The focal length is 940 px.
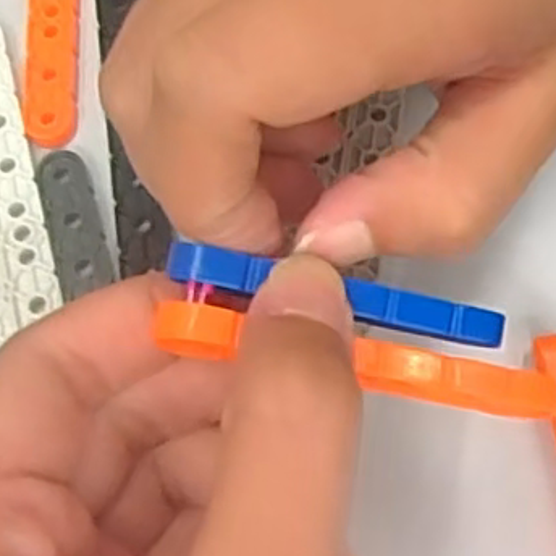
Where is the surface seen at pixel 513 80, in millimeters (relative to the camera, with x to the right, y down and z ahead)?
(40, -34, 158)

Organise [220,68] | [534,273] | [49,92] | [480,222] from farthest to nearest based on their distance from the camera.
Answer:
1. [49,92]
2. [534,273]
3. [480,222]
4. [220,68]

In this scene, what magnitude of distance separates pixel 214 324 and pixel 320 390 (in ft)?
0.09

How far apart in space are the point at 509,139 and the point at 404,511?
0.294 feet

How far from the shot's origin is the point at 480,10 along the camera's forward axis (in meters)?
0.14

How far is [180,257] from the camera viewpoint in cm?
15.5

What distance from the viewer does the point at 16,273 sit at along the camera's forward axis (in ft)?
0.75

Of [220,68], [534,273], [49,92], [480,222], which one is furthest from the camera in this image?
[49,92]

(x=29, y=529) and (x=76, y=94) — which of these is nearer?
(x=29, y=529)

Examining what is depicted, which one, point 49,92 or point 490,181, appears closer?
point 490,181

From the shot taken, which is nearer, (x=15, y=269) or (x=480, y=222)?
(x=480, y=222)

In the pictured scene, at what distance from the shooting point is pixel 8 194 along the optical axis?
234 millimetres

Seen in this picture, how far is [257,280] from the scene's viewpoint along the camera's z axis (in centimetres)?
15.5

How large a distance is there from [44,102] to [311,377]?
140mm

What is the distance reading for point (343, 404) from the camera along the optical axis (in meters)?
0.13

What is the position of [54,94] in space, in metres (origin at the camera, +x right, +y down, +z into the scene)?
(-0.057, -0.047, 0.243)

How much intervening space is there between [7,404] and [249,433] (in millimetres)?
40

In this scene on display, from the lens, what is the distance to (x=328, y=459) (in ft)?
0.43

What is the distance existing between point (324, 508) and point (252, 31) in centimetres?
6.7

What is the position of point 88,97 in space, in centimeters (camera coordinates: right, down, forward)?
(-4.9, -4.7, 24.4)

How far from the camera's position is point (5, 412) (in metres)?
0.14

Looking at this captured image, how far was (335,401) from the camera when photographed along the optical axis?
133 millimetres
